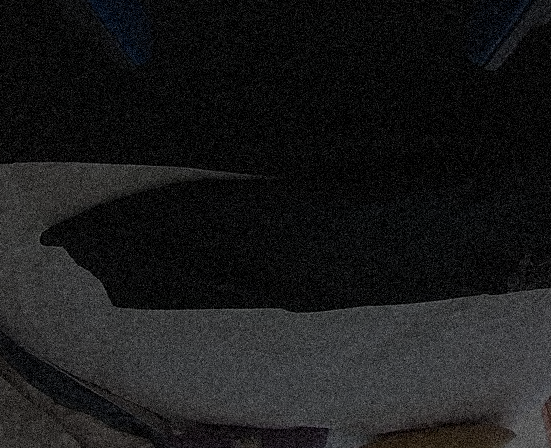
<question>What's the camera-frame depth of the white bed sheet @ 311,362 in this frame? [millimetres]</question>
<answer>Close to 577 mm.</answer>
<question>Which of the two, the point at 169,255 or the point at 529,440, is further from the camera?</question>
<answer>The point at 529,440, by depth.</answer>
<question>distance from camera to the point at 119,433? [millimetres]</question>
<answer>The camera is 1028 mm from the point at 119,433.</answer>
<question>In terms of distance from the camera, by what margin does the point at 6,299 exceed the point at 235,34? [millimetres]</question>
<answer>It's 418 mm deeper.</answer>
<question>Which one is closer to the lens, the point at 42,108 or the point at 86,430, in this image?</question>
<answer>Closer: the point at 42,108</answer>
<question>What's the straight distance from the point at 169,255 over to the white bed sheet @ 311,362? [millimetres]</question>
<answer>I'd say 304 mm.</answer>
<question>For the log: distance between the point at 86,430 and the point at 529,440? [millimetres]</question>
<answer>Roughly 2581 mm in a straight line.</answer>
